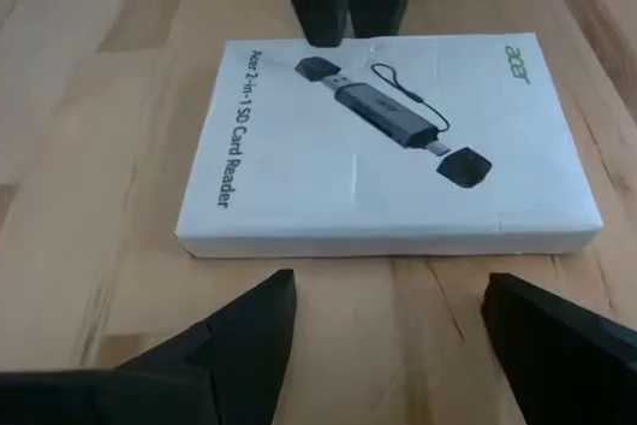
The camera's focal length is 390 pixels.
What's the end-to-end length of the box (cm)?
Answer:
10.9
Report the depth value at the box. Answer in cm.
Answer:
10.8
